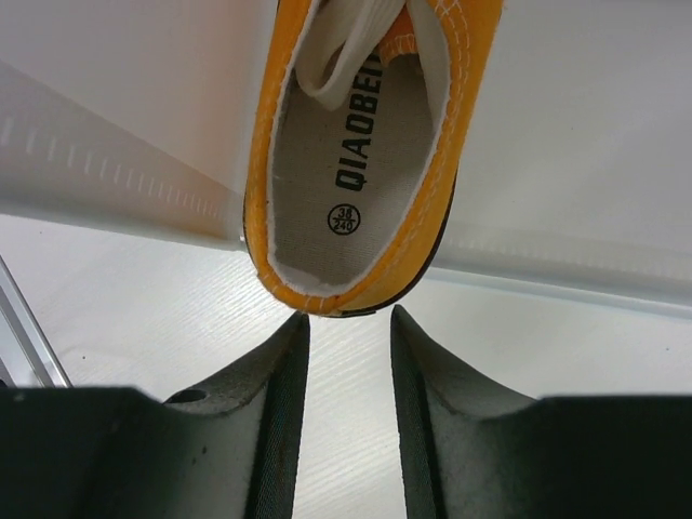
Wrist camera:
Input: Out of point (626, 439) and point (47, 227), which one is the farther away?
Output: Point (47, 227)
Input: Out of point (236, 384) and point (200, 372), which one is the farther away?
Output: Point (200, 372)
Input: Not the pixel distance, the real one: how far is point (60, 243) from point (626, 439)?
Output: 0.401 m
Input: Camera-to-point (60, 243) range?
Output: 0.339 m
Input: Does point (4, 240) fall at a range of less than 0.2 m from the camera? (Y/N)
Output: N
Input: Depth estimate for point (238, 251), please.
Output: 0.326 m
